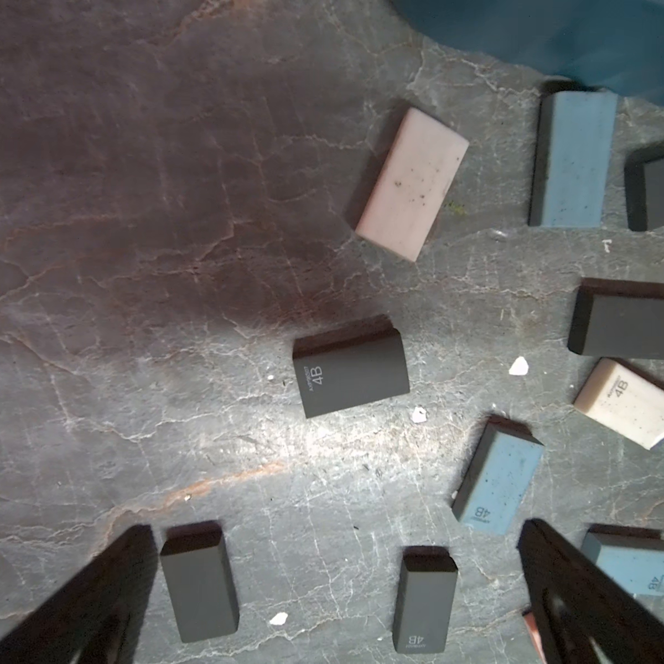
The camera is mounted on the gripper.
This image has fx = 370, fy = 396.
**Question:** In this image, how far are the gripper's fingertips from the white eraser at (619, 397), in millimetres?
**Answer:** That's about 142 mm.

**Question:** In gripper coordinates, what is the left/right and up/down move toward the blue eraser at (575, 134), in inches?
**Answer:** The gripper should go 3.4 in right and 3.4 in up.

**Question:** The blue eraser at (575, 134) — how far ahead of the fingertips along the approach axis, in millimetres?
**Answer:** I'd say 90 mm.

